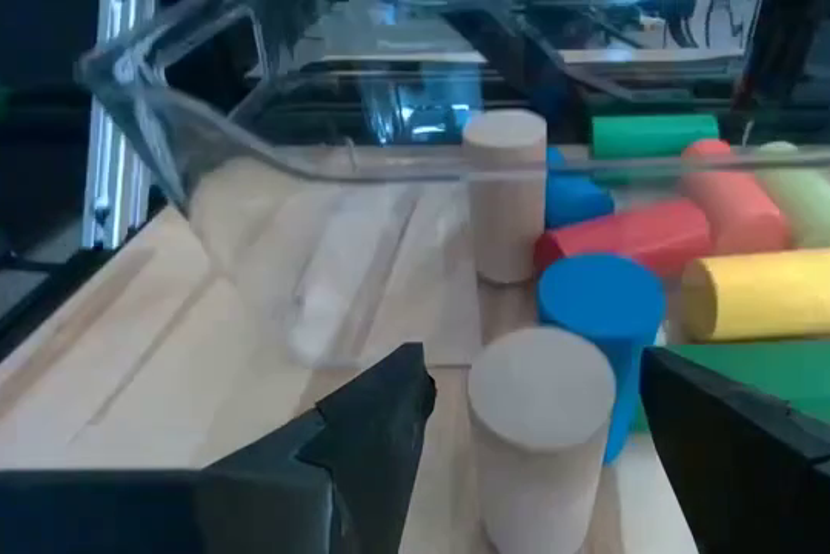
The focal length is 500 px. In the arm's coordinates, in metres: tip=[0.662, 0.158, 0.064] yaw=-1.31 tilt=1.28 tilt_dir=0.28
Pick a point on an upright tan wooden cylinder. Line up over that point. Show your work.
Upright tan wooden cylinder: at (540, 431)
Where the gripper would land: (539, 366)
Error right in the image: about -0.002 m
Error up in the image: about -0.018 m
Image right, in the arm's axes = (cos(yaw), sin(yaw)) = (cos(-1.31), sin(-1.31)) = (0.258, -0.966)
Image up, in the arm's axes = (-sin(yaw), cos(yaw)) = (0.966, 0.258)
Move = error right * image right + error up * image up = -0.002 * (0.258, -0.966) + (-0.018) * (0.966, 0.258) = (-0.018, -0.003) m
New position = tip + move = (0.662, 0.158) + (-0.018, -0.003) = (0.644, 0.155) m
Distance to move = sqrt((-0.018)^2 + (-0.003)^2) = 0.018 m
Already lined up (within 0.02 m)? 0.018 < 0.02, so yes
